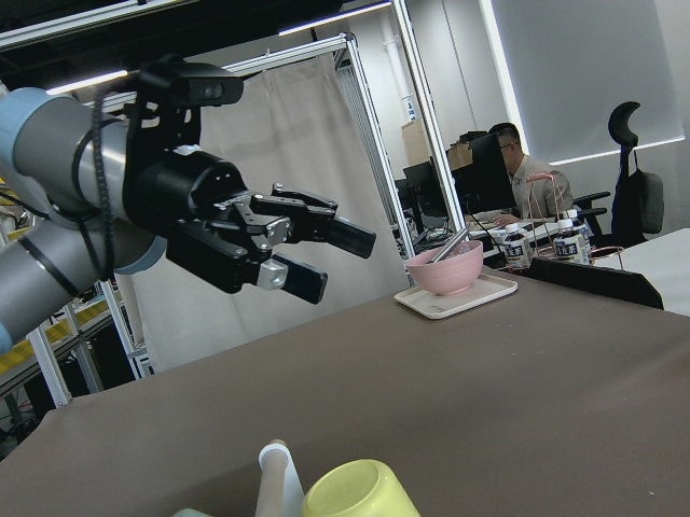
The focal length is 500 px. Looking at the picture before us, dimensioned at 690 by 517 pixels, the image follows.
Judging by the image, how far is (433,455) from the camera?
1.886 feet

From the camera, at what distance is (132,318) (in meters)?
1.947

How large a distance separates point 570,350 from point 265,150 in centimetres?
150.6

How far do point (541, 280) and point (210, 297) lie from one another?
127.5 cm

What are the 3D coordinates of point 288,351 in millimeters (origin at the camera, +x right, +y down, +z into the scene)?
(-137, 224, 1175)

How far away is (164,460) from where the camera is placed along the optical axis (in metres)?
0.785

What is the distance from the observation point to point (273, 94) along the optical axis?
6.452 ft

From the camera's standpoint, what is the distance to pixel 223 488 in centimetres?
64.3

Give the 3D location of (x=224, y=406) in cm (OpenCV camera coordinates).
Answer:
(-23.0, 28.4, 94.6)

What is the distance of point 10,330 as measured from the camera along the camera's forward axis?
0.418 metres

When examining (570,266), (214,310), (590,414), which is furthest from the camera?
(214,310)

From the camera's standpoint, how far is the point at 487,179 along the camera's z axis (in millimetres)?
2183

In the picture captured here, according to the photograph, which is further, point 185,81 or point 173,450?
point 173,450

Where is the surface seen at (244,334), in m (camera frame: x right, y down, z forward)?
(-0.402, 0.305, 1.961)

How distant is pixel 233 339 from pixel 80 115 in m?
1.621

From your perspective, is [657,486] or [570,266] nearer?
[657,486]

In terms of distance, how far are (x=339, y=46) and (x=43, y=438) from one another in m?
1.655

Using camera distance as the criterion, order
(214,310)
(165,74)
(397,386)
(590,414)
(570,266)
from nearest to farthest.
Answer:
(165,74), (590,414), (397,386), (570,266), (214,310)

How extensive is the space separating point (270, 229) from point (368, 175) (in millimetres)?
1685

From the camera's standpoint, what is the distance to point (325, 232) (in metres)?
0.424

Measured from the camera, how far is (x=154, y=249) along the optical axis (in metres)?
0.481

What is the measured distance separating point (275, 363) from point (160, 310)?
975mm
